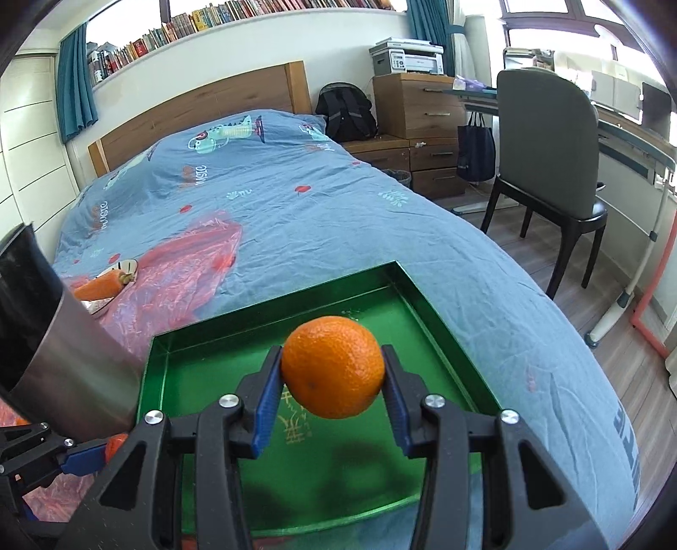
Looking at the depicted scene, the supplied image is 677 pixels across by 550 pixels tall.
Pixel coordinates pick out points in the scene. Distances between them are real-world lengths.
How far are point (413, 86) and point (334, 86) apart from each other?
19.93 inches

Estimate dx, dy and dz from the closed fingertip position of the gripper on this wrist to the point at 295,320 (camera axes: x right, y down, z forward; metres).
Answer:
(-0.040, 0.003, 0.149)

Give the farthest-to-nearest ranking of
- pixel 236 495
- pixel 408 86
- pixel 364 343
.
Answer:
1. pixel 408 86
2. pixel 364 343
3. pixel 236 495

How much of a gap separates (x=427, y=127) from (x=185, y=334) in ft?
5.267

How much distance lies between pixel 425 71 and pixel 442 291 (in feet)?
5.421

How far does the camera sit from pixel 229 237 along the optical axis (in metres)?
0.451

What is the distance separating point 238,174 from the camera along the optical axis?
0.844 meters

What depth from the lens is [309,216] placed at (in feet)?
1.553

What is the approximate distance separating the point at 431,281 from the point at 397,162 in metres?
1.344

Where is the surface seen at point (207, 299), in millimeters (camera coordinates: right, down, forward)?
(-163, 21, 319)

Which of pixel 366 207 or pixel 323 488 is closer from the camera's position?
pixel 323 488

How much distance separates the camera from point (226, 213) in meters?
0.559

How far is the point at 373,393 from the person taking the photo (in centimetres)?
9.6

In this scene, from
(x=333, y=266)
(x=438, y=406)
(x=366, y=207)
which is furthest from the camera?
(x=366, y=207)

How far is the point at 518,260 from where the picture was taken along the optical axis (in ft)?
3.302

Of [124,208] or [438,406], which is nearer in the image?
[438,406]

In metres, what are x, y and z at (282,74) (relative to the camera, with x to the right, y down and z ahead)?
(-0.295, -1.272, 1.184)

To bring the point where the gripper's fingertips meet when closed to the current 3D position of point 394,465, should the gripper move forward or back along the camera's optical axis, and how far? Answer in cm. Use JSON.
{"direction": "forward", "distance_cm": 2.4}

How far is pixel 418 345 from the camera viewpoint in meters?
0.229

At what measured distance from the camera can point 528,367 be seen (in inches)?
6.78

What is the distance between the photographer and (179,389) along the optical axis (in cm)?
22.9

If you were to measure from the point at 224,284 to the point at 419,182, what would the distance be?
1487 mm

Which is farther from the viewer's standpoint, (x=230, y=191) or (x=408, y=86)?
(x=408, y=86)

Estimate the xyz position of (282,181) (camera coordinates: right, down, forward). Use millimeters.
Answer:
(-136, -286, 681)

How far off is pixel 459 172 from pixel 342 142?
2.320 feet

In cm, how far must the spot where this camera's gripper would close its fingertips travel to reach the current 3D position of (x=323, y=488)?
11.5

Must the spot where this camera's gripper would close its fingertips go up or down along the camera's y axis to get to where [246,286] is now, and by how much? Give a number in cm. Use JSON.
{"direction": "up", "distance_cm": 3.4}
